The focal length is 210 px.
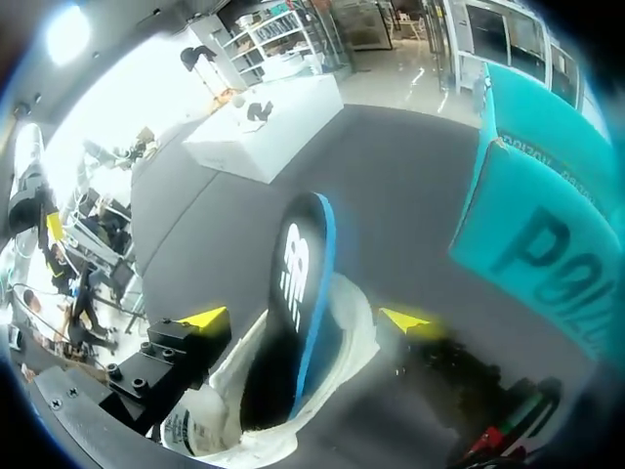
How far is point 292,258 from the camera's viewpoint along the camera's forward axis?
11.8cm

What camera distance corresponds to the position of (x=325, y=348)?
118mm

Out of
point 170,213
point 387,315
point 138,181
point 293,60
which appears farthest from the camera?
point 293,60

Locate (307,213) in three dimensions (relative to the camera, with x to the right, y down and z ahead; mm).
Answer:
(0, -12, 110)

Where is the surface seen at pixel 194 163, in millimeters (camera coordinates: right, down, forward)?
(-389, -254, 613)

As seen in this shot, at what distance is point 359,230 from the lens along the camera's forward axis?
0.255 metres

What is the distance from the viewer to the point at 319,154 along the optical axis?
36.3cm

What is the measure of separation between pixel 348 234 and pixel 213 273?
22.4 cm

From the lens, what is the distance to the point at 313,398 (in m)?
0.109

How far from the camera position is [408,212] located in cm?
24.1

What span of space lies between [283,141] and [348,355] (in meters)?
0.354

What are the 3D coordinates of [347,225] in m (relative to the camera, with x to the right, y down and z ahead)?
(0.053, -0.015, 0.267)

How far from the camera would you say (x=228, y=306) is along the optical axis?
0.271 meters

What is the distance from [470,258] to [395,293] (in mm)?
91

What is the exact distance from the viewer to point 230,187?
1.387 ft

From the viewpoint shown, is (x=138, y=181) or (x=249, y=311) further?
(x=138, y=181)

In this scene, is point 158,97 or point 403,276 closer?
point 403,276

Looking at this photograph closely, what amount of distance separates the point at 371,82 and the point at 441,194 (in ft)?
9.666

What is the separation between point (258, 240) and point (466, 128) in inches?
17.50

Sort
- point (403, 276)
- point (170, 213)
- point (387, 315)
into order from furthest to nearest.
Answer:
1. point (170, 213)
2. point (403, 276)
3. point (387, 315)

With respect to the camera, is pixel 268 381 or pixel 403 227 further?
pixel 403 227

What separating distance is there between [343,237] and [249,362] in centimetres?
18.3

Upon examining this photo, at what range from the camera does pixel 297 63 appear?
5.797ft
